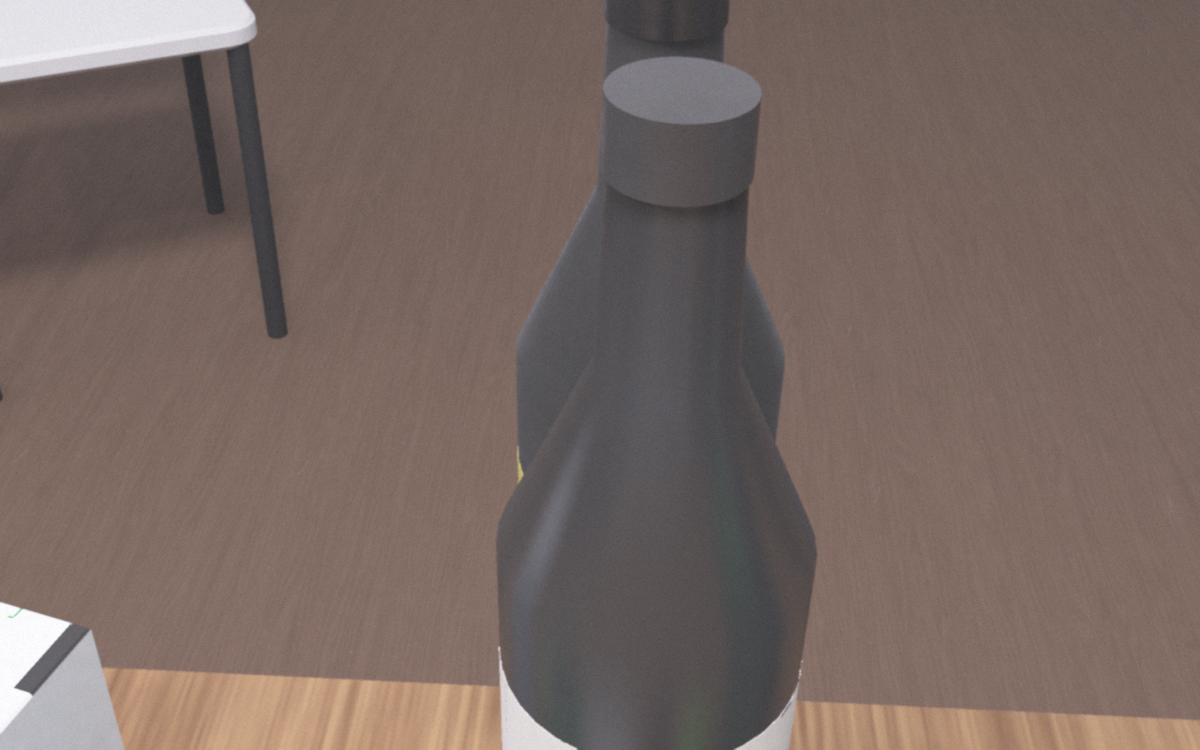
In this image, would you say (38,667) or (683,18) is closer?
(683,18)

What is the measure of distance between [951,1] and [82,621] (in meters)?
2.281

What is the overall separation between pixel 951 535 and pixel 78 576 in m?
1.006

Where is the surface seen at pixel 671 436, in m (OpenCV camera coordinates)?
(0.015, 0.013, 0.292)

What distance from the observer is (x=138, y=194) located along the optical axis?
2.286m

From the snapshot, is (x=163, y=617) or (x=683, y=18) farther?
(x=163, y=617)

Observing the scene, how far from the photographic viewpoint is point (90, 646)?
39.1 centimetres

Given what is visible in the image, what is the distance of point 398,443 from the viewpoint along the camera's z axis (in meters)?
1.779

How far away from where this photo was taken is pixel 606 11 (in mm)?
335

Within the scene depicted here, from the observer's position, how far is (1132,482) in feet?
5.727

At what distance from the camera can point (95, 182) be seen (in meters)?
2.316

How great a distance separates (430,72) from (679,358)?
8.197 feet

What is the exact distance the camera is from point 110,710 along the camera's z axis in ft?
1.338

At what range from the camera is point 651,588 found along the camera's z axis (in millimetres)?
299

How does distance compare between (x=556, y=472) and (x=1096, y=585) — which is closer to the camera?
(x=556, y=472)

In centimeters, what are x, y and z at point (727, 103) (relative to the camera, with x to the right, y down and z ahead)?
(2.4, -5.0, 26.1)

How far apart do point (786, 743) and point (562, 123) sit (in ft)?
7.360

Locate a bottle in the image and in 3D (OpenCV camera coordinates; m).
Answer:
[660, 464], at (0.013, 0.019, 0.293)
